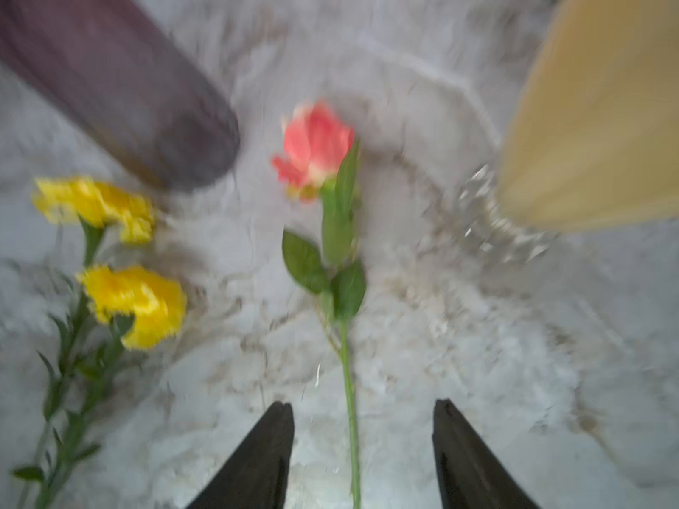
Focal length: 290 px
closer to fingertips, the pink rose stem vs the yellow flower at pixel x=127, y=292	the pink rose stem
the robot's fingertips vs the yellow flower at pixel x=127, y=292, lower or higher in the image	lower
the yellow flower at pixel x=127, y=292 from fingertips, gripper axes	left by 6.6 inches, down by 1.0 inches, forward by 4.2 inches
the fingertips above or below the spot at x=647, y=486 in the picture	above
